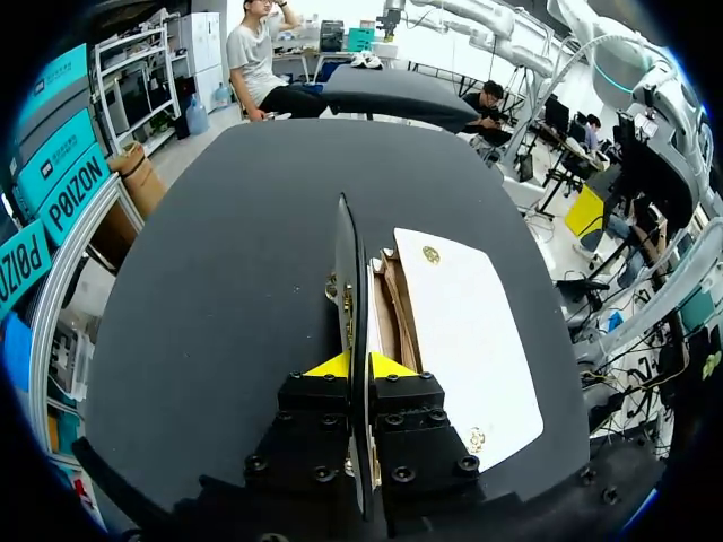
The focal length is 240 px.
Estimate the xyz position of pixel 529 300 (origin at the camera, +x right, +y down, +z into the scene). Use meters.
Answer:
(0.241, 0.046, 0.280)

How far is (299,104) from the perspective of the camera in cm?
113.3

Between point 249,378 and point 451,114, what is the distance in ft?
3.823

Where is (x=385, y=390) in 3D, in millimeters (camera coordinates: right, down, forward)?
(9, 45, 80)

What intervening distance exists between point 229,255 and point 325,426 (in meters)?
0.277

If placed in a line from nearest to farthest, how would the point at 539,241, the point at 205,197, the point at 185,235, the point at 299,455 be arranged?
the point at 299,455 < the point at 185,235 < the point at 205,197 < the point at 539,241

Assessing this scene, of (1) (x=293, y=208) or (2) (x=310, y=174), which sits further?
(2) (x=310, y=174)

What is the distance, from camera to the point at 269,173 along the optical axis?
15.53 inches

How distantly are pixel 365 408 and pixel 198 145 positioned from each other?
3367mm

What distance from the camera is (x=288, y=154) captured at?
17.32 inches

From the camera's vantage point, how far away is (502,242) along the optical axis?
13.46 inches

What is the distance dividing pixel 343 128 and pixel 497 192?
403mm

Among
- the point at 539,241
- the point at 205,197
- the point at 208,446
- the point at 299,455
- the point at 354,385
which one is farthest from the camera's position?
the point at 539,241

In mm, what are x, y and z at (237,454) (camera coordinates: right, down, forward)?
(-116, 175, 151)

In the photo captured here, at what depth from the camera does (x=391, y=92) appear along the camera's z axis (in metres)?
0.871

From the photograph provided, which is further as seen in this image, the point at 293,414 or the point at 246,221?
the point at 246,221

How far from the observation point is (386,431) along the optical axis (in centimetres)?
6.3

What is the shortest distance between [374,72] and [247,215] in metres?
1.626

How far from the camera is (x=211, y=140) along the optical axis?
2.250 m

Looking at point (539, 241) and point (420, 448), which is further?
point (539, 241)

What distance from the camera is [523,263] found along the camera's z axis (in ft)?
1.051

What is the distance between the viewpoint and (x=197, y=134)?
241.2cm

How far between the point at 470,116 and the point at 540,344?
3.442 ft
